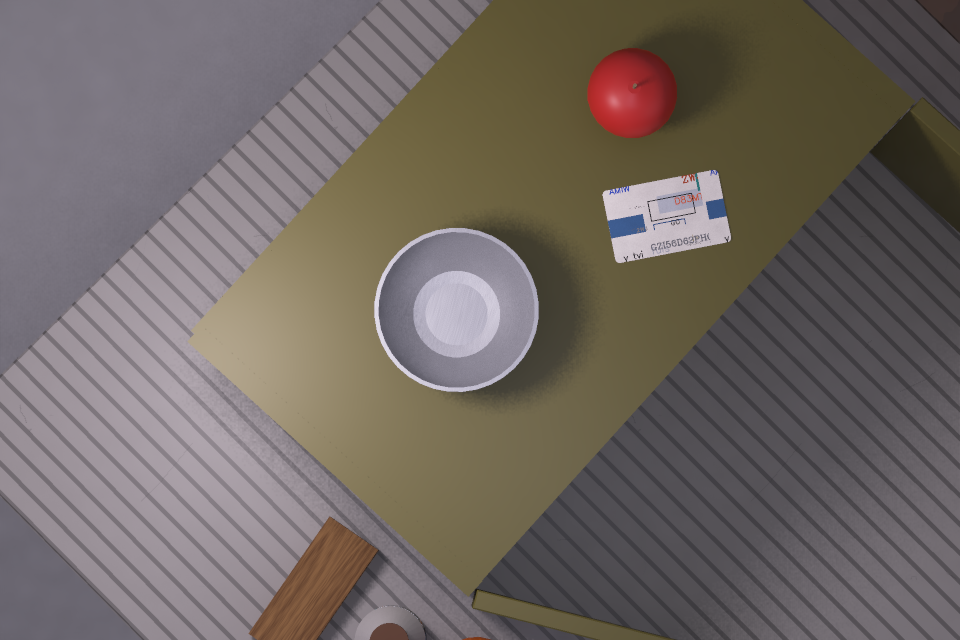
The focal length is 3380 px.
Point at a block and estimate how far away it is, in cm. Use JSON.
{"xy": [316, 585], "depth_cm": 266.0}
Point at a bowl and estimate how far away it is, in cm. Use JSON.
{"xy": [456, 309], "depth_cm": 245.9}
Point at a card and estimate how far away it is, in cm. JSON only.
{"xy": [666, 216], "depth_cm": 246.8}
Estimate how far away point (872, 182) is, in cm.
271.9
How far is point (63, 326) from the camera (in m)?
2.707
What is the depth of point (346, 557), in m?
2.662
